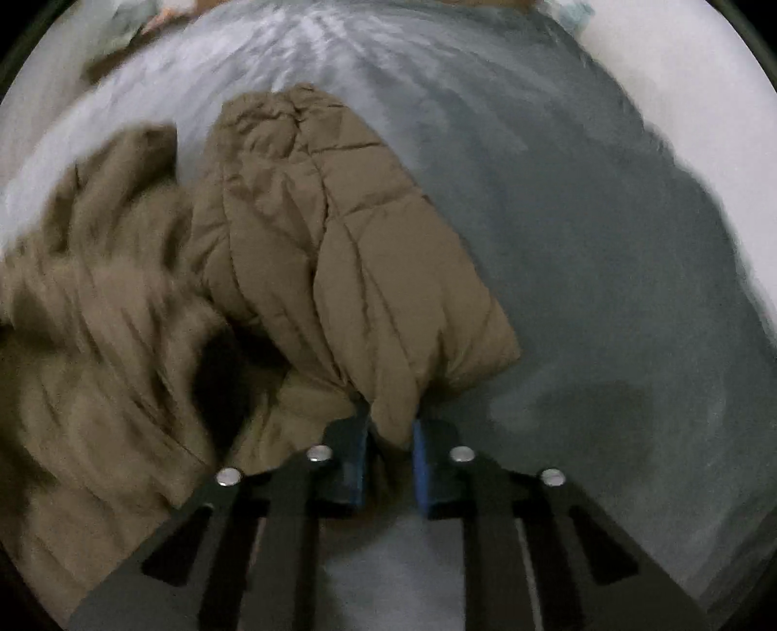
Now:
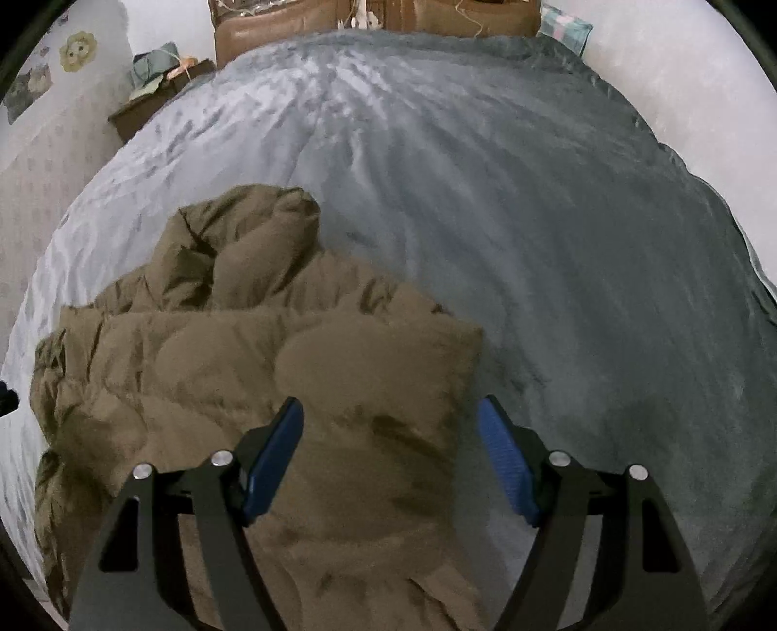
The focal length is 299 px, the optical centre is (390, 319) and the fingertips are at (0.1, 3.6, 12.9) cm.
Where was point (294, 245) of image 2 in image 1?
[133, 176]
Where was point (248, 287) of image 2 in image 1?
[87, 228]
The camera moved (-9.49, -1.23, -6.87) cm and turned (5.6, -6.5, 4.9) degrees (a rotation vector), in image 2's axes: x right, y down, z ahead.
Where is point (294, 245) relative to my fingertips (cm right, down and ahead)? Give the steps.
Same point in image 1: (133, 176)
Lens distortion: too large to triangulate
Estimated depth ~ 25.8 cm
Right of the camera ~ -8.9 cm
Down from the camera ~ -6.8 cm
From the fingertips = (right, down, depth) - fingertips = (-8.9, -6.8, 25.8) - (0.1, 3.6, 12.9) = (-9.0, -10.4, 12.9) cm
Is that point where the fingertips would close? no
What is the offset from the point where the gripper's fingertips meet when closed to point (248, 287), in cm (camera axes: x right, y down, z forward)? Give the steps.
Same point in image 1: (87, 228)
Lens distortion: too large to triangulate
Estimated depth ~ 24.6 cm
Right of the camera ~ -12.8 cm
Down from the camera ~ -2.8 cm
From the fingertips = (right, down, depth) - fingertips = (-12.8, -2.8, 24.6) - (0.1, 3.6, 12.9) = (-12.9, -6.4, 11.7) cm
Is that point where the fingertips would close? no
